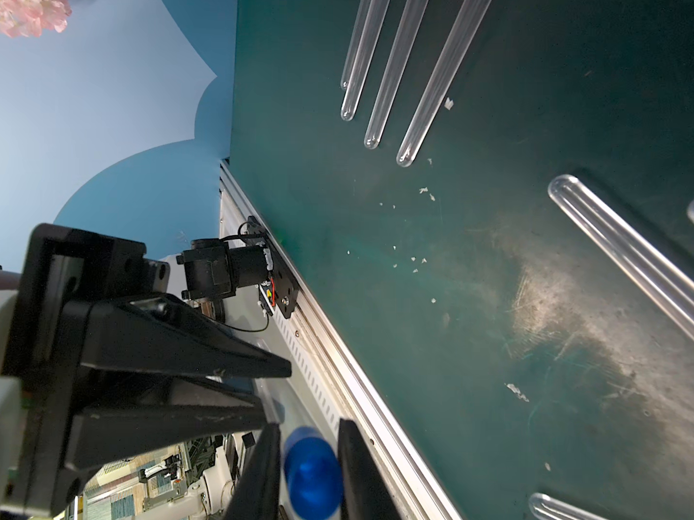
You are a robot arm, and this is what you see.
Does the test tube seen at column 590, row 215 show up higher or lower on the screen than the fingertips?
The test tube seen at column 590, row 215 is higher in the picture.

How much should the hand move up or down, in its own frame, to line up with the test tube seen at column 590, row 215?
It's 3.2 cm up.

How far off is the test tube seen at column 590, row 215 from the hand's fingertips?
Something like 18.1 cm.

